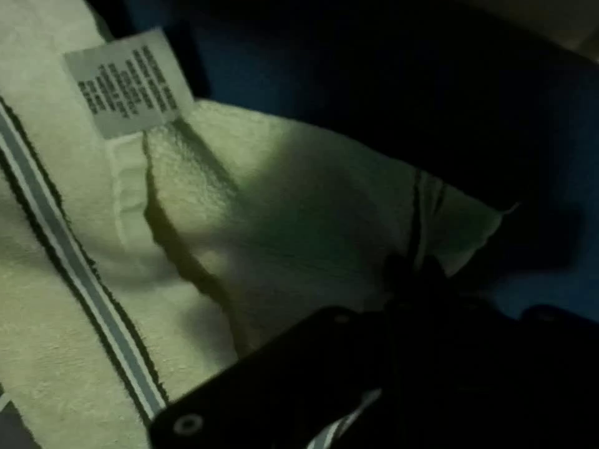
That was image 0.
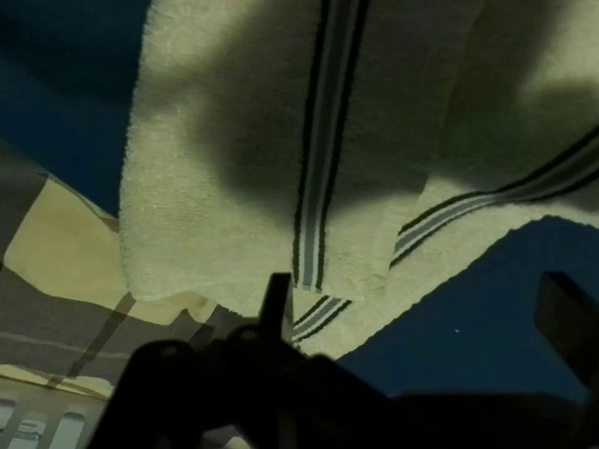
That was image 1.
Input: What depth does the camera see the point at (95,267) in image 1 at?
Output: About 30.5 centimeters.
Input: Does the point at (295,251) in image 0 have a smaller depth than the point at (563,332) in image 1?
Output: No.
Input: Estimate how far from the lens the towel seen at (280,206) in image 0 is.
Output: About 17.4 centimeters.
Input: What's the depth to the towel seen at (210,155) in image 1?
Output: About 19.5 centimeters.
